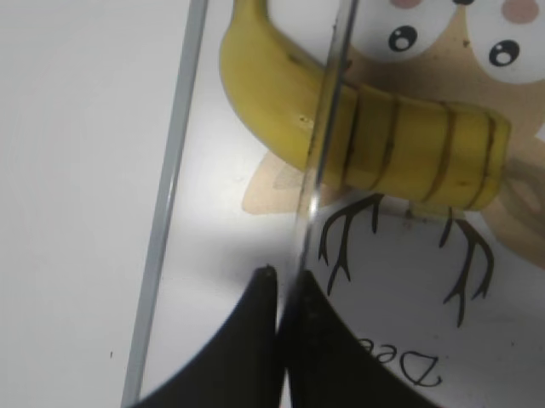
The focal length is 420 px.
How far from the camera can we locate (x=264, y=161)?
186mm

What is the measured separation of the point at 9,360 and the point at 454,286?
22.1 cm

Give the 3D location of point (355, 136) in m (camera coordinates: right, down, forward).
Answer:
(0.029, -0.019, 0.147)

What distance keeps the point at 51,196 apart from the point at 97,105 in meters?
0.05

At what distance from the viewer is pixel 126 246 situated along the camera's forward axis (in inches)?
8.01

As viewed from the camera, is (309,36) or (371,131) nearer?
(371,131)

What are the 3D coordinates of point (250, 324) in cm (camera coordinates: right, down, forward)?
(-0.5, 2.8, 8.7)

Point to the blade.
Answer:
(328, 111)

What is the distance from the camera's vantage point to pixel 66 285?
0.21 metres

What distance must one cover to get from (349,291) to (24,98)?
0.601 feet

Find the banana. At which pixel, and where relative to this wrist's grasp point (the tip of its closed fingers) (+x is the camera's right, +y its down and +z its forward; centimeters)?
(281, 93), offset (0.0, -7.1, 3.4)

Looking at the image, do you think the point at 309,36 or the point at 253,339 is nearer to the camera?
the point at 253,339

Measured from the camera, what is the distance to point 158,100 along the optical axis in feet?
0.65

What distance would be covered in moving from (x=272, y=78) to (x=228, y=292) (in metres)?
0.10

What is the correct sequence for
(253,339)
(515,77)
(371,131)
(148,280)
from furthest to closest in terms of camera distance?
(148,280)
(515,77)
(371,131)
(253,339)

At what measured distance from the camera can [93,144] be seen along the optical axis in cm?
20.4

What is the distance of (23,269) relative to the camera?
0.703 ft

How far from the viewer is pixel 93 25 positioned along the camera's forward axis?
0.20 m

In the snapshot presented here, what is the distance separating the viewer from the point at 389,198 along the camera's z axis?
17.7 cm
